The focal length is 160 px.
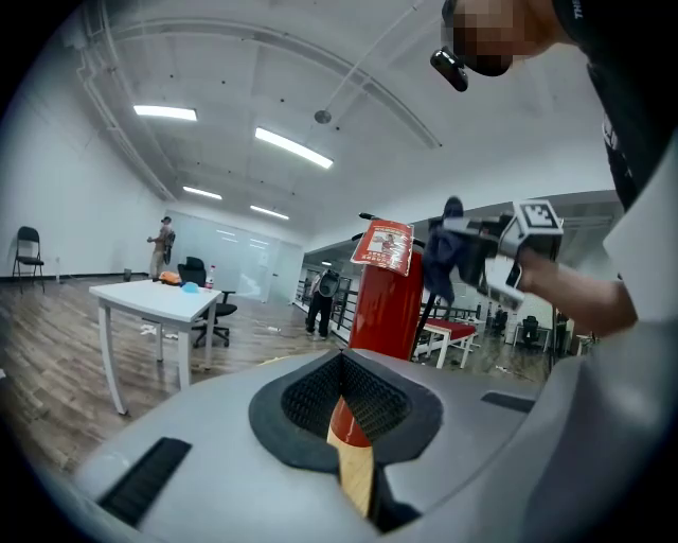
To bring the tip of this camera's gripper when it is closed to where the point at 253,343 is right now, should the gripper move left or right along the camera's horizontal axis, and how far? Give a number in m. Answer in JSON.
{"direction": "left", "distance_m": 1.243}

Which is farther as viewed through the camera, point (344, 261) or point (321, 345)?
point (344, 261)

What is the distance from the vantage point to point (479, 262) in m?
0.203

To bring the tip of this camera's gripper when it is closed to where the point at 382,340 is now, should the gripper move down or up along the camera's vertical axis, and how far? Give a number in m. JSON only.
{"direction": "down", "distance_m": 0.070}

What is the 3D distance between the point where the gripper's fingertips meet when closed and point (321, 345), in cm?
276.3

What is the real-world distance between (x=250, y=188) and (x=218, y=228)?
176.5cm

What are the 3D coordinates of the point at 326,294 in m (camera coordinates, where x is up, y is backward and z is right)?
(-0.413, -2.882, -0.237)

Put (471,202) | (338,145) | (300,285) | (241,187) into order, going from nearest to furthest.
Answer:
(471,202), (338,145), (241,187), (300,285)

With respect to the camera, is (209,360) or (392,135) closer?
(209,360)

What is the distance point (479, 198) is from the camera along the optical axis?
4.674 feet

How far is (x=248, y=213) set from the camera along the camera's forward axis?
5.176m

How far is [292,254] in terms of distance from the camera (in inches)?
236.78

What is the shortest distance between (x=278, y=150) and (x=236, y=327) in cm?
374.0

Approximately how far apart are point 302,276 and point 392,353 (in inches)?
246.68

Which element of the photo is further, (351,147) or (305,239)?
(305,239)

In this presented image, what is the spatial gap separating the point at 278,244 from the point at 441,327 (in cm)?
560.7

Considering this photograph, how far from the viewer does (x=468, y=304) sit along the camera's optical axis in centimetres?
606.6

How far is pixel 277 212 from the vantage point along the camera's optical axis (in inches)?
182.19

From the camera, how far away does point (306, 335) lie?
2907mm

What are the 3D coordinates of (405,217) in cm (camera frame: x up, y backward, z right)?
(85.7, -238.9, 104.2)

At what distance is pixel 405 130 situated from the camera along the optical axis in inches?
80.19

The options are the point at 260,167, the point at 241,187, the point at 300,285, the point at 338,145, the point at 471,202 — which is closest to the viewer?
the point at 471,202

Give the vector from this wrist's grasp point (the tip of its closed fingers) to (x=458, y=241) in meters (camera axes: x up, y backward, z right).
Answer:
(0.101, -0.106, 0.177)

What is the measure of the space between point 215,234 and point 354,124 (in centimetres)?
526.5

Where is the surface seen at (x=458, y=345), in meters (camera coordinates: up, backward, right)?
(-1.840, -3.269, 2.949)

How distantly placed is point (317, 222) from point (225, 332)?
190.97 inches

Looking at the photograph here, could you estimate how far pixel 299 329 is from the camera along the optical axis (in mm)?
3193
